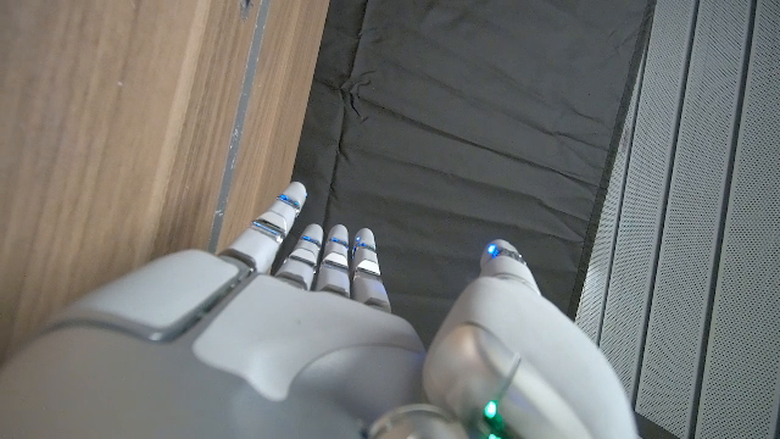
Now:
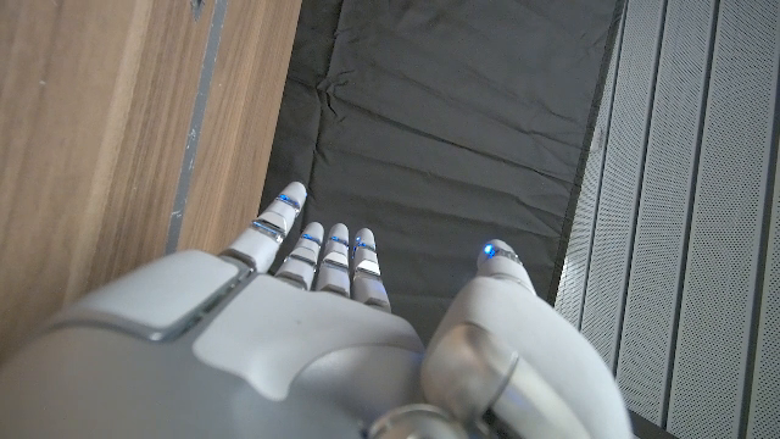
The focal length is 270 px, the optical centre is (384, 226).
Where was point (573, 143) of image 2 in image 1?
[599, 144]
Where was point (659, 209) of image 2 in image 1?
[688, 214]
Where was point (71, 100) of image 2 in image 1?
[141, 101]
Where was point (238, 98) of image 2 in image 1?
[273, 98]
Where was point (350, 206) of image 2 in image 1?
[371, 207]
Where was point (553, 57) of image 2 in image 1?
[580, 56]
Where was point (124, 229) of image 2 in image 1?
[177, 228]
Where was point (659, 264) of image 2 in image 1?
[688, 270]
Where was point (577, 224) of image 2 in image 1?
[599, 228]
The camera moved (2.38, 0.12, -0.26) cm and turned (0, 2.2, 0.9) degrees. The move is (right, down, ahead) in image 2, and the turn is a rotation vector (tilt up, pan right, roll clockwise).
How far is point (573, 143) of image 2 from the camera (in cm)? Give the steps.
In image 1: (599, 144)
Lens distortion: small
With the camera's turn undone = (599, 144) rotated by (0, -2.2, -0.9) degrees = (581, 143)
Parallax in x = 581 − 573 = 8 px, too small to triangulate
Estimated depth ≈ 79.7 cm
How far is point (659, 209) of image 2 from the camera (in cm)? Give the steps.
In image 1: (688, 214)
Lens distortion: small
With the camera's turn undone = (688, 214) rotated by (0, -2.2, -0.9) degrees = (665, 210)
Parallax in x = 665 − 659 = 6 px, too small to triangulate
Estimated depth ≈ 120.1 cm
